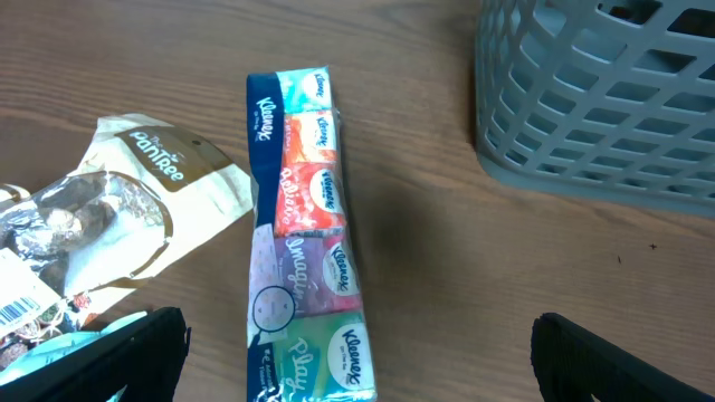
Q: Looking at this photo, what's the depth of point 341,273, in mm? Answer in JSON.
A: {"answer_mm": 236}
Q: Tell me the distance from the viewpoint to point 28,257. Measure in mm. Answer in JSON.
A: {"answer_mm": 247}
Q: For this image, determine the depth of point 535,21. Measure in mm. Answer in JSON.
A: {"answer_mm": 207}
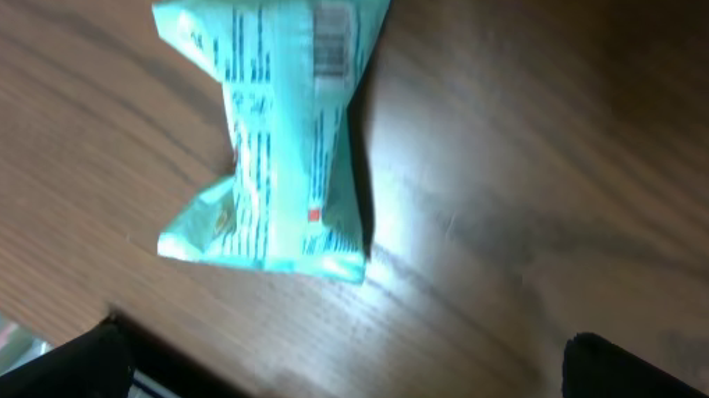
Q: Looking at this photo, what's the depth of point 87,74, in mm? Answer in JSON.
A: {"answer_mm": 206}
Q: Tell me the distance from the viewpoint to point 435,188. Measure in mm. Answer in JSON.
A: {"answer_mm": 186}
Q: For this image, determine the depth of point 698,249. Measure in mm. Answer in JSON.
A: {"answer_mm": 169}
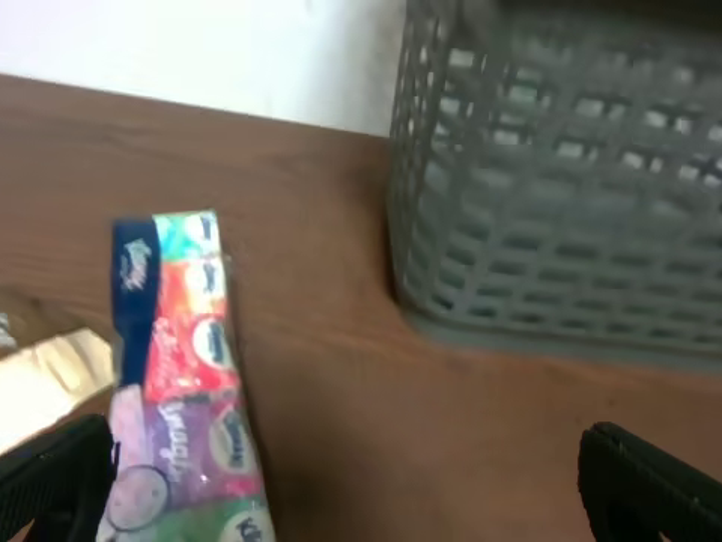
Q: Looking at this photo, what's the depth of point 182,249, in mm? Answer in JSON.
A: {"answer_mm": 327}
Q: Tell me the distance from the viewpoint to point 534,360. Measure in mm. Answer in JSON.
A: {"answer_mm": 393}
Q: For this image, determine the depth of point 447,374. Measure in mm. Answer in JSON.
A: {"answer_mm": 366}
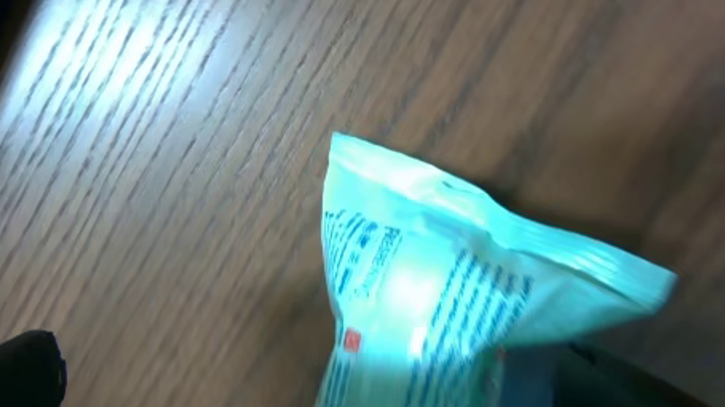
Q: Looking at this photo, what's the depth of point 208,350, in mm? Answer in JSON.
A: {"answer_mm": 164}
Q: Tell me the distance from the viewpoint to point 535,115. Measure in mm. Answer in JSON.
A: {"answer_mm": 156}
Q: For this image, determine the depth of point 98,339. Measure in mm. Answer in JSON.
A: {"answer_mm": 163}
